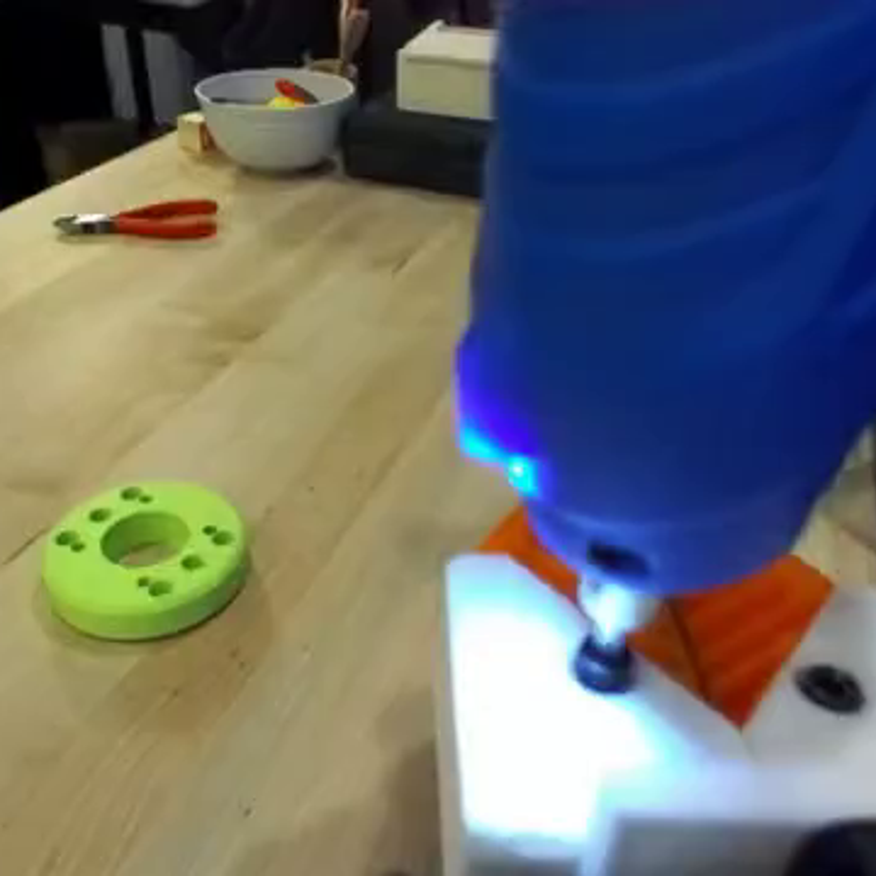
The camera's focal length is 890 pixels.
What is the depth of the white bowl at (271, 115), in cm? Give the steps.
True span ≈ 12.7 cm
Opposite edges: (205, 120), (341, 120)
Apparent span = 341 − 205 = 136 px
Depth = focal length × true span ÷ apparent span = 890 × 12.7 ÷ 136 = 83.1 cm
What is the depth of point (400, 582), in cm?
40.4
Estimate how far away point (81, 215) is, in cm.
76.1
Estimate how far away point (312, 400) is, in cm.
52.8
